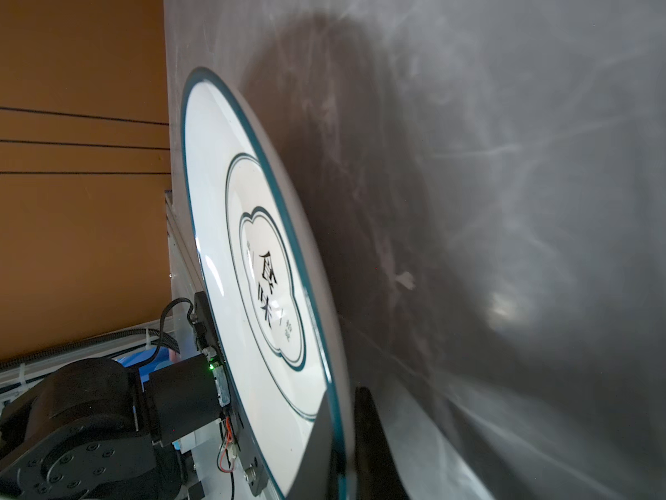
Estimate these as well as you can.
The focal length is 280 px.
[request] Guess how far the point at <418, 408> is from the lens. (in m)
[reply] I'd say 0.096 m.
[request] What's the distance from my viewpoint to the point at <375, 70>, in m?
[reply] Around 0.091 m.
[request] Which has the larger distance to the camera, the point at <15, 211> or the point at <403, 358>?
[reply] Probably the point at <15, 211>.
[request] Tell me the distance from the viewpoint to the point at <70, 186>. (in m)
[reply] 0.401 m or so.
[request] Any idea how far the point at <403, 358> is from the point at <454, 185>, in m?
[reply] approx 0.058 m
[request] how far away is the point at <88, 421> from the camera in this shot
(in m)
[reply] That's 0.207 m.
